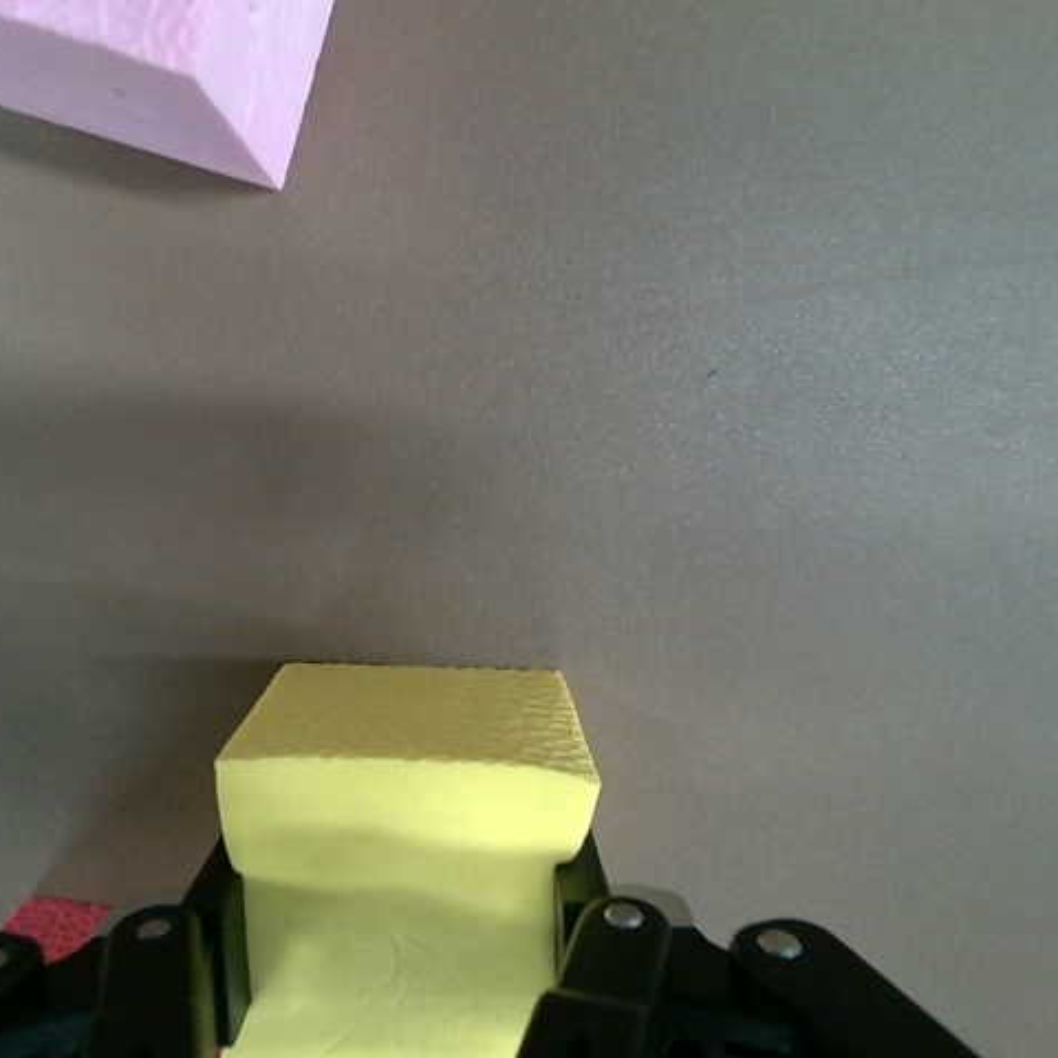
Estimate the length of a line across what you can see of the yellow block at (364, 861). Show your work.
True size ≈ 5.0 cm
Opposite edges: (234, 861), (563, 861)
Size in the image = 563 - 234 = 329 px
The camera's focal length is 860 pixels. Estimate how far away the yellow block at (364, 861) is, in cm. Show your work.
Distance = focal length · true size / size in the image = 860 · 5.0 / 329 = 13.1 cm
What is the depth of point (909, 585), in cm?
18.5
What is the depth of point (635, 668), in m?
0.187
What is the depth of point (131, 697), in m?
0.188
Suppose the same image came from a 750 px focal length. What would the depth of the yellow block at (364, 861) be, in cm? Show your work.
Distance = focal length · true size / size in the image = 750 · 5.0 / 329 = 11.4 cm
